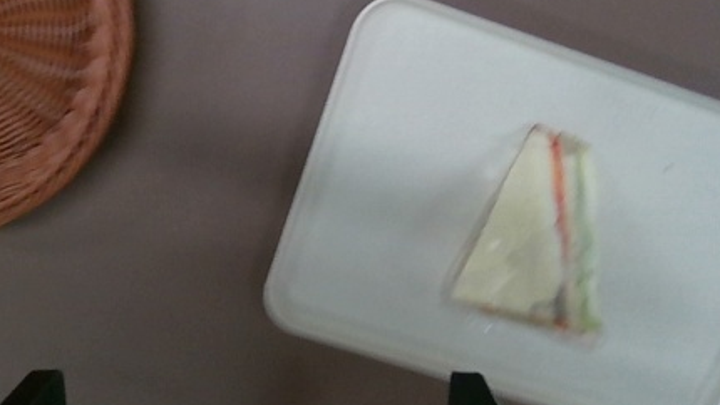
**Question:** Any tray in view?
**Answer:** yep

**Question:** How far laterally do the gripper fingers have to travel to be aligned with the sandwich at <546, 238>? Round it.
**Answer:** right 8 inches

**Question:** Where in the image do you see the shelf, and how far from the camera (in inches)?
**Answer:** I can't tell, because I don't see any shelf.

